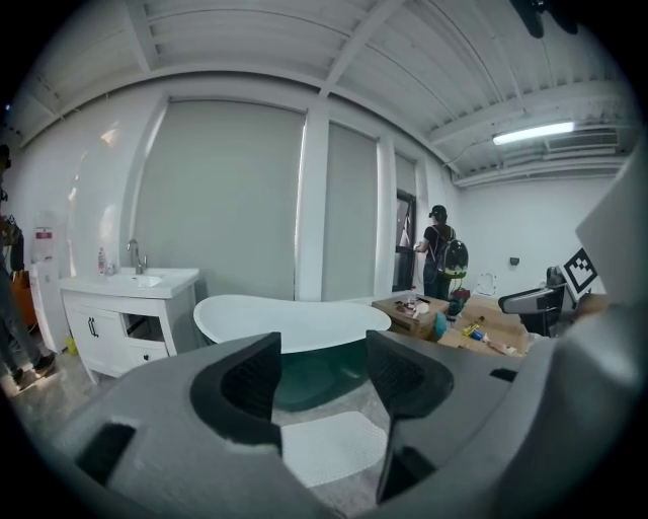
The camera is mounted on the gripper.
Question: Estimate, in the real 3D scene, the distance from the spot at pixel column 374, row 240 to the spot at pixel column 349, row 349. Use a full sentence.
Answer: The distance from the spot at pixel column 374, row 240 to the spot at pixel column 349, row 349 is 139.6 cm.

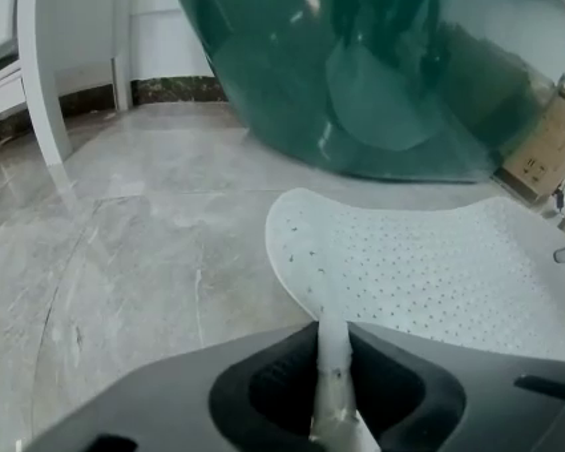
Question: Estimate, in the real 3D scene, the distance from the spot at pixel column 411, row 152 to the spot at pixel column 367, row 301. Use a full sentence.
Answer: The distance from the spot at pixel column 411, row 152 to the spot at pixel column 367, row 301 is 29.3 cm.

